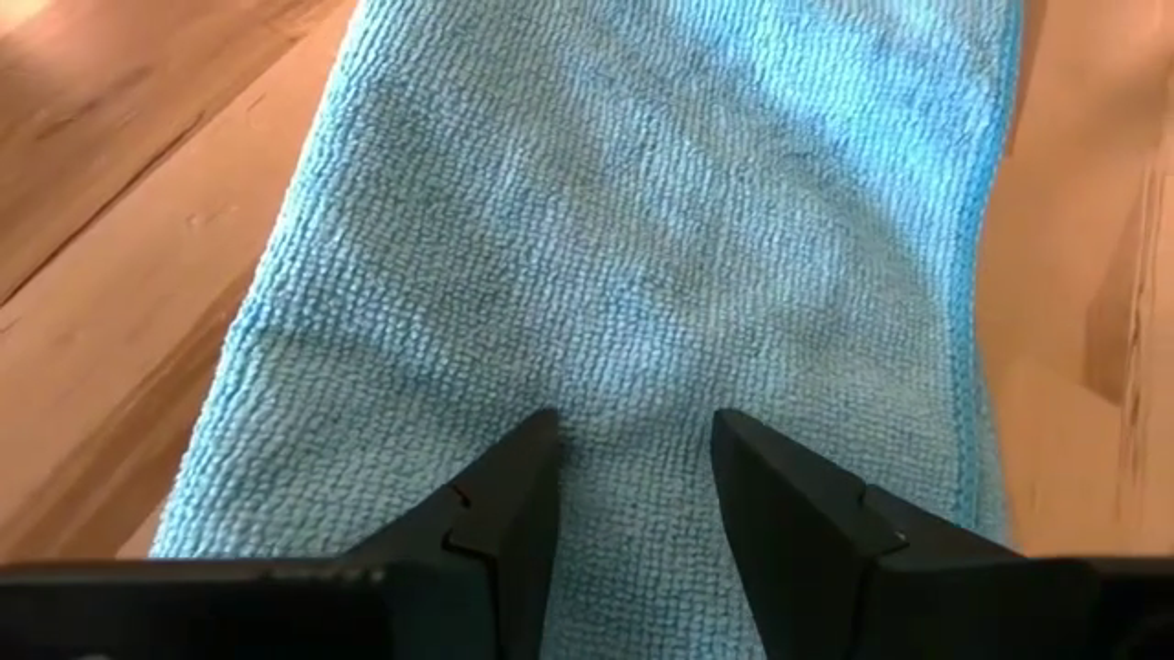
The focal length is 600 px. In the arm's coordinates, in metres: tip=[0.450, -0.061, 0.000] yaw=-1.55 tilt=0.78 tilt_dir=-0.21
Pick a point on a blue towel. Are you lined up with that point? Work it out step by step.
Blue towel: pixel (631, 396)
Going straight down, the gripper lands at: (637, 445)
Offset right in the image ≈ -0.001 m
Offset up in the image ≈ 0.010 m
Image right, in the arm's axes = (cos(yaw), sin(yaw)) = (cos(-1.55), sin(-1.55)) = (0.021, -1.000)
Image up, in the arm's axes = (-sin(yaw), cos(yaw)) = (1.000, 0.021)
Move = offset right * image right + offset up * image up = -0.001 * (0.021, -1.000) + 0.010 * (1.000, 0.021) = (0.010, 0.001) m
Target = tip + move = (0.450, -0.061) + (0.010, 0.001) = (0.460, -0.060) m
Distance to move = sqrt(0.010^2 + 0.001^2) = 0.010 m
Lined up (within 0.02 m)? 0.010 < 0.02, so yes
